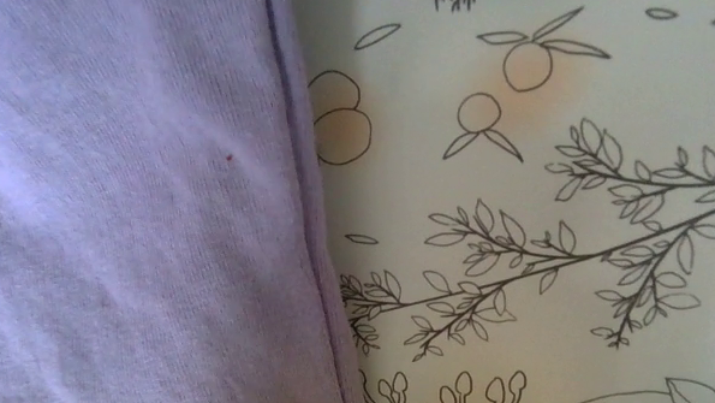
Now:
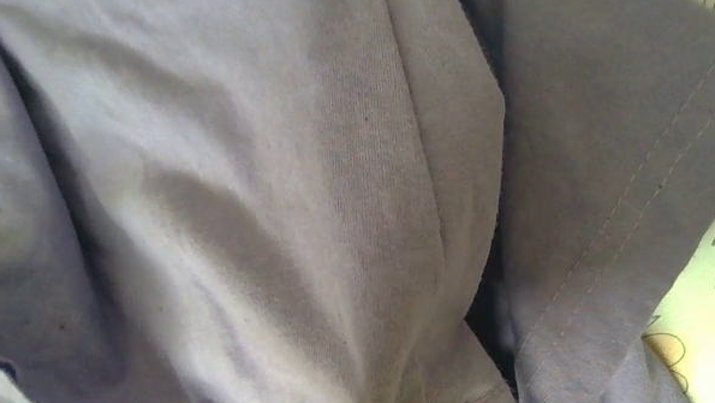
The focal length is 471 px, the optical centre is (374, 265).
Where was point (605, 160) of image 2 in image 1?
out of view
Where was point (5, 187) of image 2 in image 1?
out of view
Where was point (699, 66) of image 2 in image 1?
out of view
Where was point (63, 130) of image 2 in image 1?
out of view
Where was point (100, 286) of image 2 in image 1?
out of view
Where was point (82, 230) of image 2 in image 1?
out of view
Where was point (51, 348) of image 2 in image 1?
out of view
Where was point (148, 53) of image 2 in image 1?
out of view
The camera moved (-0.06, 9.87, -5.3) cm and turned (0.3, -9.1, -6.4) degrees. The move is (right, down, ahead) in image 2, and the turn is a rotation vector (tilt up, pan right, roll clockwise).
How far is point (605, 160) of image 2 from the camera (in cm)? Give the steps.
In image 1: out of view, so can't triangulate
Depth by eye ≈ 11.9 cm
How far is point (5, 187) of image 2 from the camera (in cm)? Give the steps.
In image 1: out of view, so can't triangulate
Depth by eye ≈ 20.7 cm
